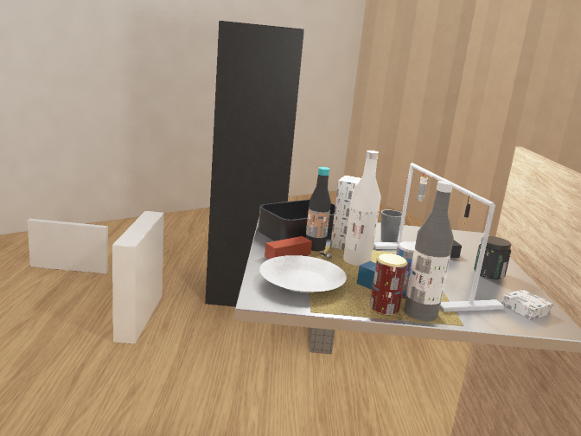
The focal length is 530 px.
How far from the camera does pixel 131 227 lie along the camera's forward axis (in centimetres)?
269.1

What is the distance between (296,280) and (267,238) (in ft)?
0.985

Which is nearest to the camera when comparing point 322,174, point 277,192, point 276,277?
point 276,277

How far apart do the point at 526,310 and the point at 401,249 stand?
31.7 centimetres

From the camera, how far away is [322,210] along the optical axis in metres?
1.450

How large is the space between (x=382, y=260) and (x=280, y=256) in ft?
1.044

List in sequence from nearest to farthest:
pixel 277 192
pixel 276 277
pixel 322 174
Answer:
pixel 276 277 → pixel 322 174 → pixel 277 192

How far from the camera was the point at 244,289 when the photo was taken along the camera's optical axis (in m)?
1.218

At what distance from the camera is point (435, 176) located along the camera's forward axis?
1.373 metres

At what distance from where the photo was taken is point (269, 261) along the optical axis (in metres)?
1.326

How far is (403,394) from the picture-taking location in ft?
7.983

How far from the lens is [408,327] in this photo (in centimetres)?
113.0

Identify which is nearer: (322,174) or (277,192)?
(322,174)

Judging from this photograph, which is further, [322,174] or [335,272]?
[322,174]

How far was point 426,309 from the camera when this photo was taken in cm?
114.1

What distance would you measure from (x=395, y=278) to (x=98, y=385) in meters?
1.679

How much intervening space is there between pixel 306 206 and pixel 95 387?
1.301 m

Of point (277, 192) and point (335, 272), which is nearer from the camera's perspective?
point (335, 272)

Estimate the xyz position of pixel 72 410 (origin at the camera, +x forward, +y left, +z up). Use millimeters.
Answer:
(2130, 873, -769)

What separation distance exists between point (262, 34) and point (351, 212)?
5.057ft

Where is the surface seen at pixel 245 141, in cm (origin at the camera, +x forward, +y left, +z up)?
(278.1, 23.3, 40.0)

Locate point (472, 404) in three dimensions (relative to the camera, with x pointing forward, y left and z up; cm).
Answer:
(187.8, -64.6, -66.1)

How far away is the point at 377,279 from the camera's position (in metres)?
1.146
